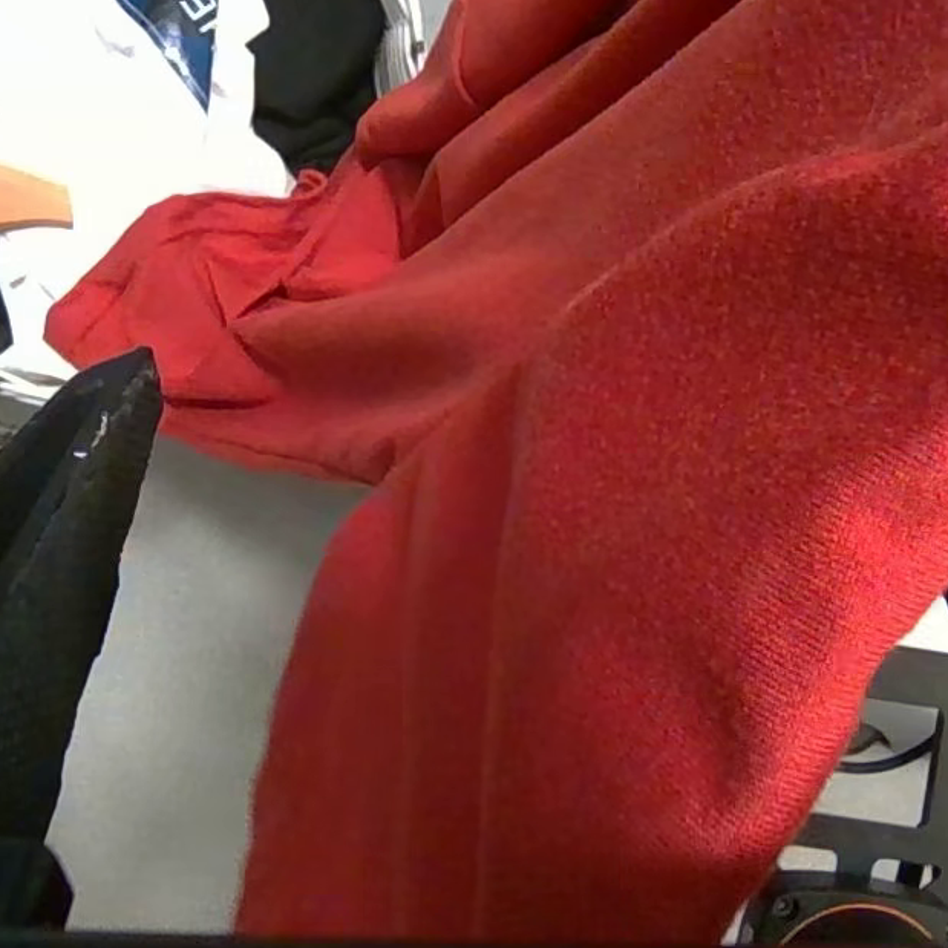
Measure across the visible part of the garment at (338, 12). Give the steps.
Real span ≈ 6.7 cm
Edges: (270, 19), (381, 9)
Span in the image = sqrt((381 - 270)^2 + (19 - 9)^2) = 111 px
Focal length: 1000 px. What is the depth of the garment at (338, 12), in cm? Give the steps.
Distance from the camera = focal length * real span / span in the image = 1000 * 6.7 / 111 = 60.4 cm
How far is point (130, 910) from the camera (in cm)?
85.6
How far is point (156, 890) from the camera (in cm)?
86.3
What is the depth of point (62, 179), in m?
0.560
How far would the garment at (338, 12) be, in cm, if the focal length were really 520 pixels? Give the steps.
Distance from the camera = focal length * real span / span in the image = 520 * 6.7 / 111 = 31.4 cm
